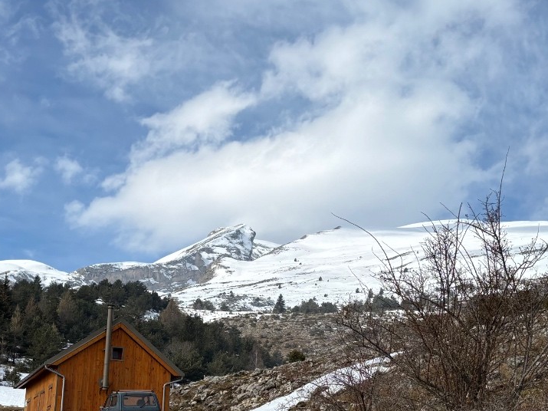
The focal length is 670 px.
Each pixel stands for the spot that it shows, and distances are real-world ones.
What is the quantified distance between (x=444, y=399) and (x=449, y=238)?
2.30m

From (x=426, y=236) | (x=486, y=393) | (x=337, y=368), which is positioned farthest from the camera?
(x=337, y=368)

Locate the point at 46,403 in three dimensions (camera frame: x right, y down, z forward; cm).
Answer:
(-1121, 981, 3173)

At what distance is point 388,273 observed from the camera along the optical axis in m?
9.85

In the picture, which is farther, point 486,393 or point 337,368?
point 337,368

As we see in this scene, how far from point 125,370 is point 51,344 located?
1503 inches

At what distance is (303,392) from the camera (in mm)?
25129

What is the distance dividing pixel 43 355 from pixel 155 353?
37.7 m

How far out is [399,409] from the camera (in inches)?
588

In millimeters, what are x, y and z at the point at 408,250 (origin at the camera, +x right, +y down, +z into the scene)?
(2193, 777, 11051)

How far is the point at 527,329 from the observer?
9.23 meters

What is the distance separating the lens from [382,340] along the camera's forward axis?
10.6 meters

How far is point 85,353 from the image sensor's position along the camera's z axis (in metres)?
31.0

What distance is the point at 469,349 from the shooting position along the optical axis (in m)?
9.04

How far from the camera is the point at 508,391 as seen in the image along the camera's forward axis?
919 cm

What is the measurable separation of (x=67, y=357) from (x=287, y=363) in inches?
516

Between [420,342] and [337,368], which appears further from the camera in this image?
[337,368]

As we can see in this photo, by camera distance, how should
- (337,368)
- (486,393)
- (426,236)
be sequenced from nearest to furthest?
(486,393) < (426,236) < (337,368)

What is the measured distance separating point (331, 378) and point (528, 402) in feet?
44.5

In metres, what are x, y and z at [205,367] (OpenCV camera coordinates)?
(-7.83, 18.68, 74.65)

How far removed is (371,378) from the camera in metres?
16.0

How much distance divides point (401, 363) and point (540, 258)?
104 inches

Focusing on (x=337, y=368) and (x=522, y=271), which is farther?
(x=337, y=368)
